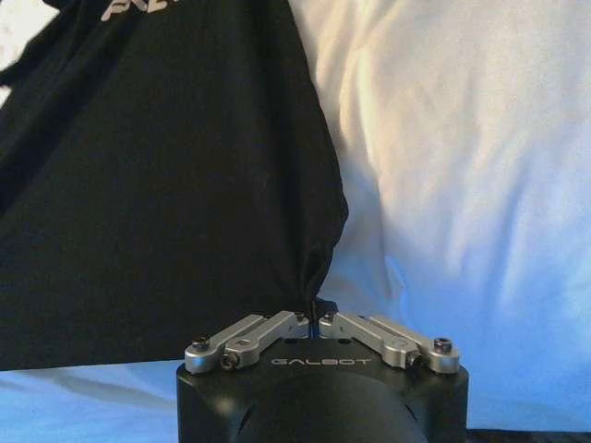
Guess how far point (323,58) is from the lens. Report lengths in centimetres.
31.1
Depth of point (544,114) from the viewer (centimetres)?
22.7
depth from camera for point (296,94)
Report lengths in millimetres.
299
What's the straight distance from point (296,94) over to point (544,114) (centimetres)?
17.6
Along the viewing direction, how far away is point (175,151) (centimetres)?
32.8
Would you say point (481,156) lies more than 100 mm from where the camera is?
Yes
